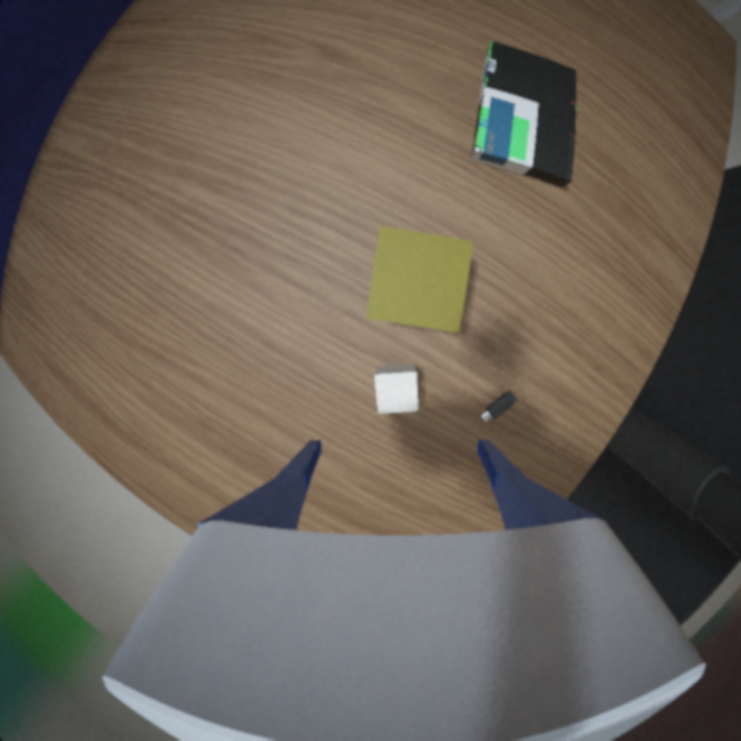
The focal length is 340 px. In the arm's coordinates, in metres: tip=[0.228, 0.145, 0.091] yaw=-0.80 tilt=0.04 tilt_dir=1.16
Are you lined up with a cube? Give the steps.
Cube: pixel (395, 388)
Going straight down, the gripper lands at: (399, 390)
Offset right in the image ≈ -0.004 m
Offset up in the image ≈ 0.002 m
Image right, in the arm's axes = (cos(yaw), sin(yaw)) = (cos(-0.80), sin(-0.80)) = (0.697, -0.717)
Image up, in the arm's axes = (-sin(yaw), cos(yaw)) = (0.717, 0.697)
Move = offset right · image right + offset up · image up = -0.004 · (0.697, -0.717) + 0.002 · (0.717, 0.697) = (-0.001, 0.004) m
Goal = tip + move = (0.228, 0.145) + (-0.001, 0.004) = (0.227, 0.149) m
Distance to move = √((-0.001)² + 0.004²) = 0.004 m
Lined up (within 0.02 m)? 0.004 < 0.02, so yes
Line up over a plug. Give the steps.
Plug: pixel (499, 406)
Going straight down, the gripper lands at: (399, 390)
Offset right in the image ≈ 0.086 m
Offset up in the image ≈ -0.021 m
Image right, in the arm's axes = (cos(yaw), sin(yaw)) = (cos(-0.80), sin(-0.80)) = (0.697, -0.717)
Image up, in the arm's axes = (-sin(yaw), cos(yaw)) = (0.717, 0.697)
Move = offset right · image right + offset up · image up = 0.086 · (0.697, -0.717) + (-0.021) · (0.717, 0.697) = (0.045, -0.076) m
Goal = tip + move = (0.228, 0.145) + (0.045, -0.076) = (0.273, 0.069) m
Distance to move = √(0.045² + (-0.076)²) = 0.088 m
Lined up to begin with (within 0.02 m)? 0.088 ≥ 0.02, so no
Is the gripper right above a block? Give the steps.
Block: pixel (419, 278)
Going straight down, the gripper lands at: (399, 390)
Offset right in the image ≈ 0.012 m
Offset up in the image ≈ 0.082 m
Image right, in the arm's axes = (cos(yaw), sin(yaw)) = (cos(-0.80), sin(-0.80)) = (0.697, -0.717)
Image up, in the arm's axes = (-sin(yaw), cos(yaw)) = (0.717, 0.697)
Move = offset right · image right + offset up · image up = 0.012 · (0.697, -0.717) + 0.082 · (0.717, 0.697) = (0.067, 0.049) m
Goal = tip + move = (0.228, 0.145) + (0.067, 0.049) = (0.295, 0.194) m
Distance to move = √(0.067² + 0.049²) = 0.083 m
Lined up (within 0.02 m)? 0.083 ≥ 0.02, so no
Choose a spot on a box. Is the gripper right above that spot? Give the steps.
Box: pixel (527, 115)
Going straight down, the gripper lands at: (399, 390)
Offset right in the image ≈ 0.104 m
Offset up in the image ≈ 0.232 m
Image right, in the arm's axes = (cos(yaw), sin(yaw)) = (cos(-0.80), sin(-0.80)) = (0.697, -0.717)
Image up, in the arm's axes = (-sin(yaw), cos(yaw)) = (0.717, 0.697)
Move = offset right · image right + offset up · image up = 0.104 · (0.697, -0.717) + 0.232 · (0.717, 0.697) = (0.239, 0.087) m
Goal = tip + move = (0.228, 0.145) + (0.239, 0.087) = (0.467, 0.232) m
Distance to move = √(0.239² + 0.087²) = 0.254 m
Lined up (within 0.02 m)? 0.254 ≥ 0.02, so no
